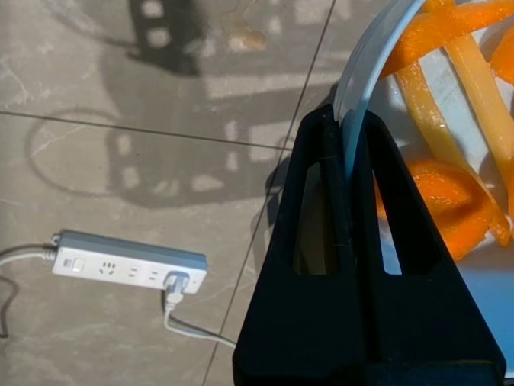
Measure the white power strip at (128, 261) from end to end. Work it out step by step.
Physical size ≈ 20.6 cm
Edge pixels: (57, 251), (206, 273)
Size in the image = √((206 − 57)² + (273 − 251)²) = 151 px
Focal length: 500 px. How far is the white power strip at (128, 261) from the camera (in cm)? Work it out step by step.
Depth = focal length × physical size ÷ size in the image = 500 × 20.6 ÷ 151 = 68.2 cm
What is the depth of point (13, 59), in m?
0.528
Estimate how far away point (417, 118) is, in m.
0.143
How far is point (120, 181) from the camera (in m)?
0.649
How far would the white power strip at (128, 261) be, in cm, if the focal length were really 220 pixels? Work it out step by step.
Depth = focal length × physical size ÷ size in the image = 220 × 20.6 ÷ 151 = 30.0 cm
